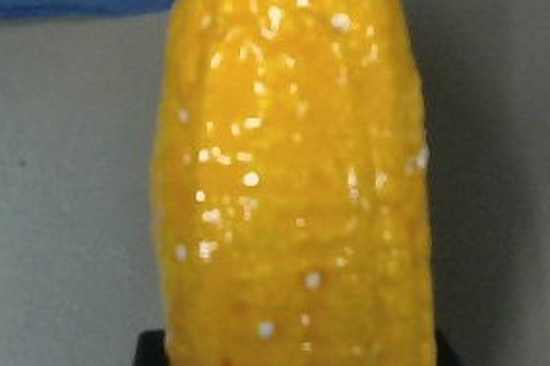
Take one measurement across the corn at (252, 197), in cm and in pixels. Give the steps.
True span ≈ 4.1 cm
Opposite edges: (153, 202), (426, 190)
Apparent span = sqrt((426 - 153)^2 + (202 - 190)^2) = 273 px
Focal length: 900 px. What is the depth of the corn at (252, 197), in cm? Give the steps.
Distance = focal length * true span / apparent span = 900 * 4.1 / 273 = 13.5 cm
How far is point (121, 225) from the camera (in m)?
0.17
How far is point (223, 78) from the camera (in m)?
0.13
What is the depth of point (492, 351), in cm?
17.7
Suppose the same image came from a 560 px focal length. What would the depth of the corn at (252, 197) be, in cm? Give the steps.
Distance = focal length * true span / apparent span = 560 * 4.1 / 273 = 8.4 cm
